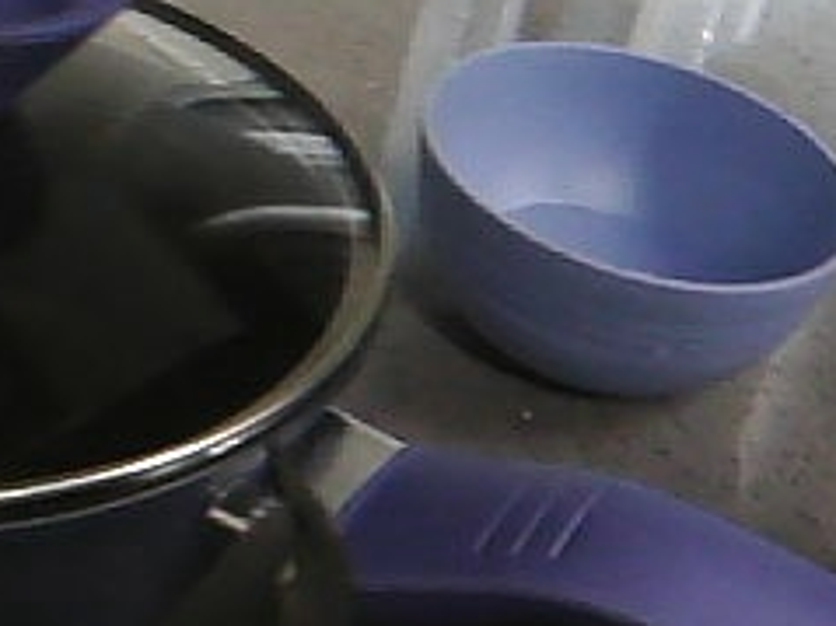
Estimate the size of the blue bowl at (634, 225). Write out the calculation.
True span ≈ 13.0 cm
Edge pixels: (419, 158), (824, 292)
Apparent span = √((824 - 419)² + (292 - 158)²) = 427 px
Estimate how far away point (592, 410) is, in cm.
54.5
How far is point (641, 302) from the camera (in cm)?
50.6
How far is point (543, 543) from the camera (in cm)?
27.5
